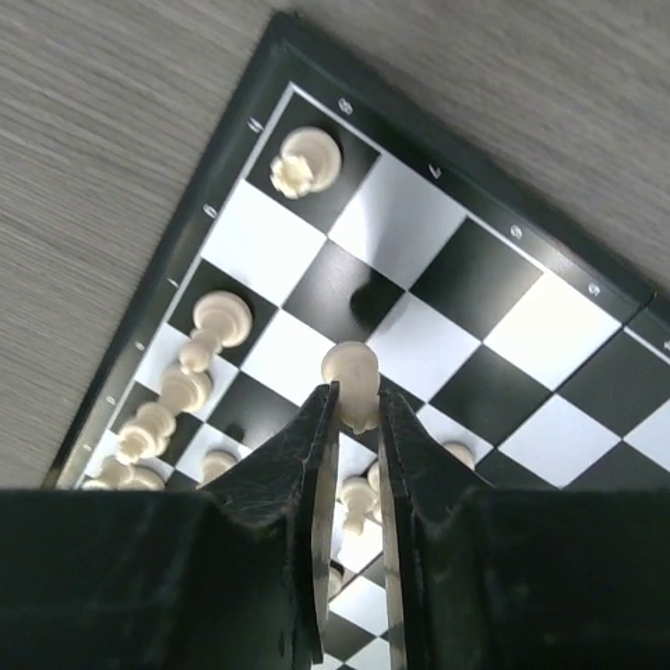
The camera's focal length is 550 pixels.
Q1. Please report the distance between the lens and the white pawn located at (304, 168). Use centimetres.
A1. 14.0cm

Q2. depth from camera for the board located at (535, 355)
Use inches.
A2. 7.3in

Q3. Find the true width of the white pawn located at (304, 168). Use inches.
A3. 0.7in

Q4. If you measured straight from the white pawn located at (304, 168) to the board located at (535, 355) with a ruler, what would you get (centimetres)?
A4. 10.0cm

